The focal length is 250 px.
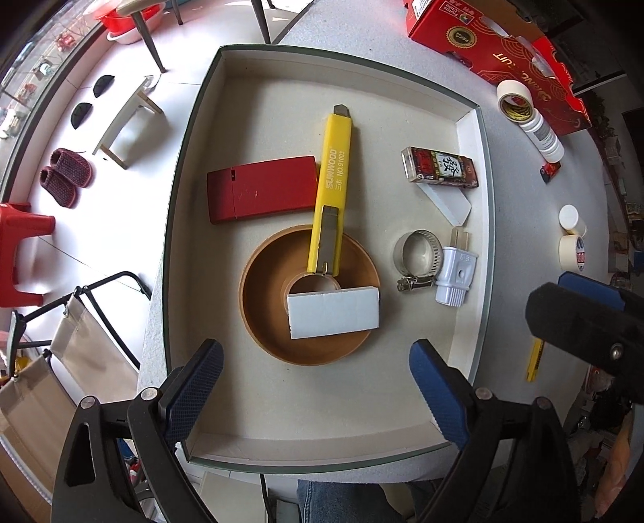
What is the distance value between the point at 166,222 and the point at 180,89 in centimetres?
91.6

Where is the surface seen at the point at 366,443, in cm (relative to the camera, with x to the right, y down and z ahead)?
(4.1, 13.7, 16.4)

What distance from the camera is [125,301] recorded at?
63.5cm

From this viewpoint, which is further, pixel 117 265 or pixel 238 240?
pixel 117 265

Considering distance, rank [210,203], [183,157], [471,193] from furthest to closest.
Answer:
[471,193] > [210,203] > [183,157]

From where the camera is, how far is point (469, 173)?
15.2 cm

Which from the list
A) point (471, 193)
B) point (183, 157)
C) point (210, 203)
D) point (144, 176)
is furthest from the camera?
point (144, 176)

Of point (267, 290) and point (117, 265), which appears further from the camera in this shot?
point (117, 265)

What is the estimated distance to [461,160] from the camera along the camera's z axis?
150mm

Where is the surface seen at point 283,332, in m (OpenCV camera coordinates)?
(-0.020, 0.036, 0.149)

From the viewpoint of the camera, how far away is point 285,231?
13.7cm

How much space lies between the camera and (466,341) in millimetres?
164

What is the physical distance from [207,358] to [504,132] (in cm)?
34.3

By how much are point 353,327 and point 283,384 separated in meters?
0.07

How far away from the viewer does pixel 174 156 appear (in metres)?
0.63

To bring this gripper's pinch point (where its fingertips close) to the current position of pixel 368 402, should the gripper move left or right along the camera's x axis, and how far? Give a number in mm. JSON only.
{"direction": "right", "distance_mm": 40}

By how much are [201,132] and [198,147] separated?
0.034ft

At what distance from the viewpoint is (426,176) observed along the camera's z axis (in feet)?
0.47

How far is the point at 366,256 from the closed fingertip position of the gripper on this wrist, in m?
0.06

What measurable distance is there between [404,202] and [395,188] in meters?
0.01

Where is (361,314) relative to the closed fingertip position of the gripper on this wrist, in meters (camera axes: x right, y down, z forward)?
(0.025, -0.013, 0.001)

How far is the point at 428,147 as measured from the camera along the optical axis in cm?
16.6

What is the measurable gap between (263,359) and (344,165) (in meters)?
0.14

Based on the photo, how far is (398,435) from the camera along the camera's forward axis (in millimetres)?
171

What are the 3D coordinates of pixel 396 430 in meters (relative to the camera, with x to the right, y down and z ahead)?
(0.070, 0.137, 0.178)

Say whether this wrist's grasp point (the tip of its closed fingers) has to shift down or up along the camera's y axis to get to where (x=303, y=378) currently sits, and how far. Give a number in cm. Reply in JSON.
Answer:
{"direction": "down", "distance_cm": 3.7}

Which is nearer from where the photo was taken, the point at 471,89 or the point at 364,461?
the point at 364,461
